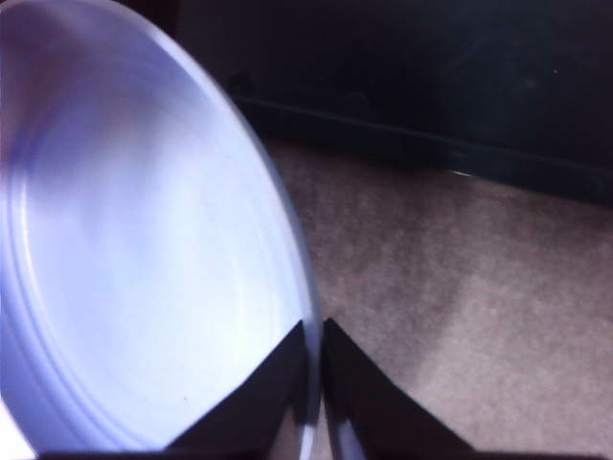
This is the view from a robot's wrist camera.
**What's the depth to the spot at [547, 429]?**
0.14 m

**From the camera's point of view, is the spot at [311, 149] or the spot at [431, 64] farther away?**
the spot at [311, 149]

**I'd like the distance from the camera to the spot at [212, 395].**
0.16 m

**Can you tell how far the spot at [403, 33] is from the camera?**
0.15 m

**What's the range from the camera to the spot at [528, 383]?**
0.14 m

**Give the 3D distance separating the spot at [403, 33] and the spot at [542, 354].**
0.11 m

**is the spot at [542, 354] closer than 0.2 m to the camera**
yep

